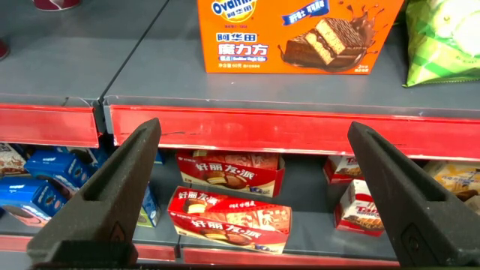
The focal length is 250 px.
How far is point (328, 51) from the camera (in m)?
0.247
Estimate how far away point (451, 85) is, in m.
0.255
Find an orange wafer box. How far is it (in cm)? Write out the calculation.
Location: (296, 34)
Edges: (201, 37), (385, 37)
Size in the image = 385 - 201 = 184 px
True size ≈ 17.8 cm
Depth = focal length · true size / size in the image = 250 · 17.8 / 184 = 24.2 cm
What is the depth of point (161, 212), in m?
0.607
